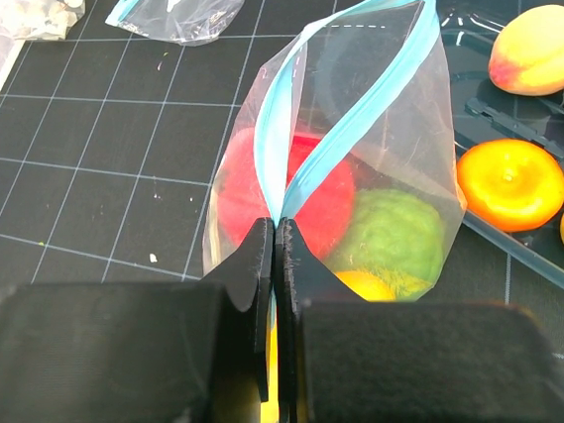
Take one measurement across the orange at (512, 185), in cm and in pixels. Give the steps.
True span ≈ 7.9 cm
Edges: (503, 138), (521, 230)
Span in the image = sqrt((521 - 503)^2 + (230 - 138)^2) = 94 px
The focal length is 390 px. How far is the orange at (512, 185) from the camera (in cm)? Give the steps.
Depth = focal length * true span / span in the image = 390 * 7.9 / 94 = 32.8 cm
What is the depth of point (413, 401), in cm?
2.9
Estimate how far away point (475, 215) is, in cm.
31.2
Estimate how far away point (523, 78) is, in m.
0.353
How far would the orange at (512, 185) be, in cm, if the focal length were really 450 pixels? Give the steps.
Depth = focal length * true span / span in the image = 450 * 7.9 / 94 = 37.8 cm
